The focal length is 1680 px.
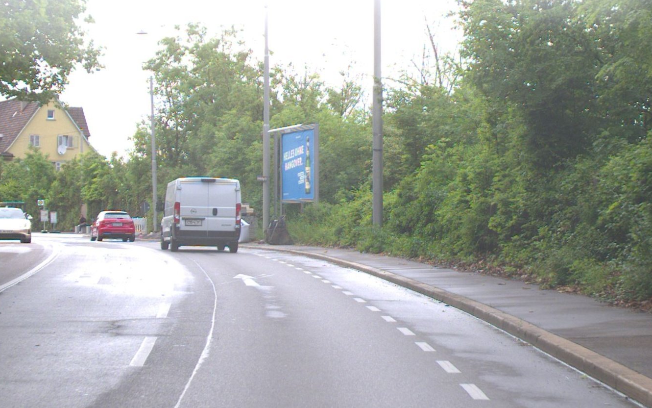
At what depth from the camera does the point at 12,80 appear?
4450cm

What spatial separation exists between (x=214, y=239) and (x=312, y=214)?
36.7 ft

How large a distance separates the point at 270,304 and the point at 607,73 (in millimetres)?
8195

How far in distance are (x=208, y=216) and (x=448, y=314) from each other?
2872cm

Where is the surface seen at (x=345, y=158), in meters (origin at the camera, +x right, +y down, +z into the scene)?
(0.73, -1.70, 63.55)

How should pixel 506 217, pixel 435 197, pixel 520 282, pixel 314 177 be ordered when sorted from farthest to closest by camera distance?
pixel 314 177 → pixel 435 197 → pixel 506 217 → pixel 520 282

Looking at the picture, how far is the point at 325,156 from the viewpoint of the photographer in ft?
203

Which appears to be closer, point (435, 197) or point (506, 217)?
point (506, 217)

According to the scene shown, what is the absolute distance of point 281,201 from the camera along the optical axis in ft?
214

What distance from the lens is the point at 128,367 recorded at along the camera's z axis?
1405 cm

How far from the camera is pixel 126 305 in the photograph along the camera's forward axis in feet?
71.7

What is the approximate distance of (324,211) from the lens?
59.7m

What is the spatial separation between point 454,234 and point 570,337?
21.5 m

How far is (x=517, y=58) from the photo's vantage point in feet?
94.4

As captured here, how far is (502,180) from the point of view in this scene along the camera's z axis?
34483 millimetres

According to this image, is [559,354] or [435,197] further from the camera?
[435,197]

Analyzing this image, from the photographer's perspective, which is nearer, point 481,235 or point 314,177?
point 481,235

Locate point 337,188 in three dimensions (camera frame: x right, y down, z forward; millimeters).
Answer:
(446, -610, 66064)

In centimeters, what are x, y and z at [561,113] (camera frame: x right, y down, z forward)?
(403, -154, 2881)

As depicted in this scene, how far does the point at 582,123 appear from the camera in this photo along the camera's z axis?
28434 millimetres

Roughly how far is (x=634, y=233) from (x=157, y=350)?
33.7 feet

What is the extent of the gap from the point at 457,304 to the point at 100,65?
26.2 meters

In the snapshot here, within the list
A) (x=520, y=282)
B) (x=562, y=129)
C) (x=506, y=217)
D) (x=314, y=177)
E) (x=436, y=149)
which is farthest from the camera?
(x=314, y=177)
